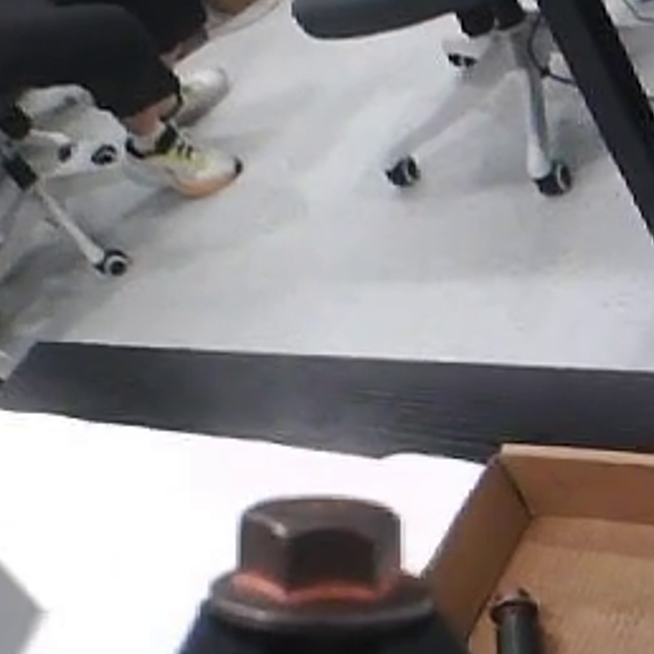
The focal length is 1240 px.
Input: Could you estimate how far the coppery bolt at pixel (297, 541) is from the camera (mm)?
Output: 106 mm
